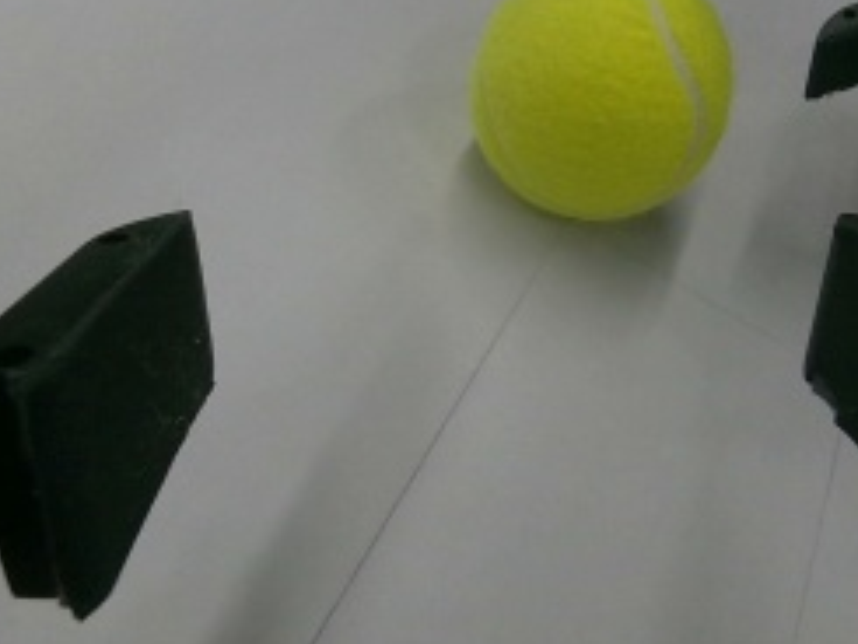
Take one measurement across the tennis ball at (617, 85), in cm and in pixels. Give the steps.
Actual size: about 6.2 cm
Endpoints: (474, 85), (730, 85)
Size in the image = 730 - 474 = 256 px
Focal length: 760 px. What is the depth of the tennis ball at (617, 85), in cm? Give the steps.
Depth = focal length * actual size / size in the image = 760 * 6.2 / 256 = 18.4 cm
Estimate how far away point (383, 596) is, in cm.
15.3
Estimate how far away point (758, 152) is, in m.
0.262
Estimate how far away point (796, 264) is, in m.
0.236
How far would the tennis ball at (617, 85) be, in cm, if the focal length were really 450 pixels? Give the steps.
Depth = focal length * actual size / size in the image = 450 * 6.2 / 256 = 10.9 cm
